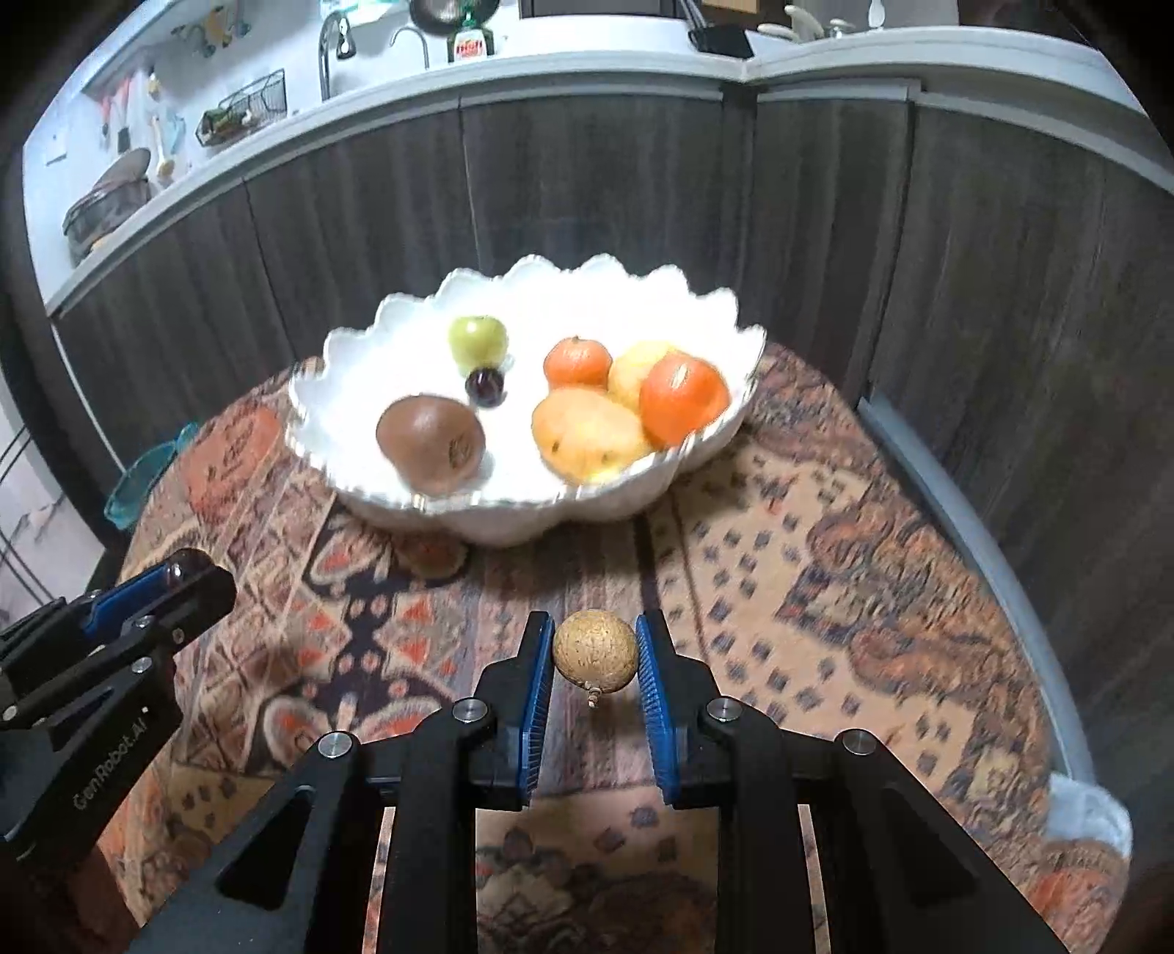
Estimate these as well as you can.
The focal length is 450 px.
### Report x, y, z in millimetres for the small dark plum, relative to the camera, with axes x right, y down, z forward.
(-71, -78, 284)

